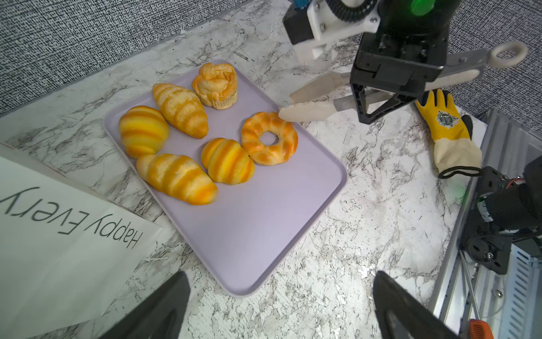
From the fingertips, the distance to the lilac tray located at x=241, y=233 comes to 202 millimeters.
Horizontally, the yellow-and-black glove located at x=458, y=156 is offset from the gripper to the right.
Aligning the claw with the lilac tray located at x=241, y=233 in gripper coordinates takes 54 millimeters to the left and 116 millimeters down.
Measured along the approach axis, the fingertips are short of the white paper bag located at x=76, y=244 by 61 millimeters.
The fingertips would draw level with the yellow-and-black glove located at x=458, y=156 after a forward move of 269 millimeters.
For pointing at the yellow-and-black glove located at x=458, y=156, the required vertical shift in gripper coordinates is down.
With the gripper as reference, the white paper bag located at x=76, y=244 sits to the left.
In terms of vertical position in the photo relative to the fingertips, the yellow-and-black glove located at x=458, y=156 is further up.
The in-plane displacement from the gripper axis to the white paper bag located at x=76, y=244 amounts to 174 millimeters to the left and 36 millimeters down.
